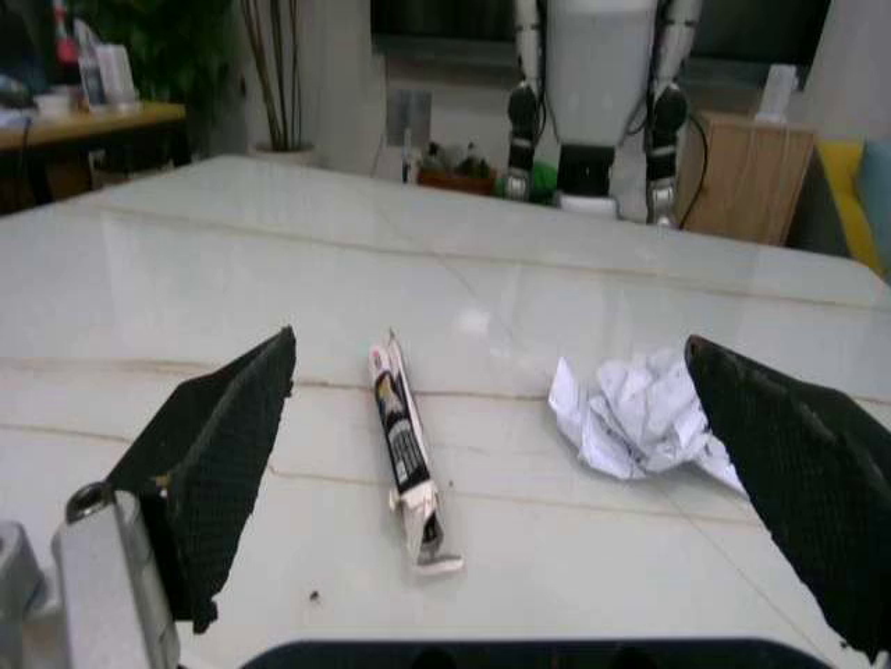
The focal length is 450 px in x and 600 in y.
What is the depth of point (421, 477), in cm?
29.4
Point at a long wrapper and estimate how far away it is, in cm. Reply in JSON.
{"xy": [407, 467], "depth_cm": 30.2}
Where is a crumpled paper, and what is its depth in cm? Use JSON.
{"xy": [643, 413], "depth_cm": 34.5}
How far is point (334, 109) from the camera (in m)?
2.55
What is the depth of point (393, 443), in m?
0.32
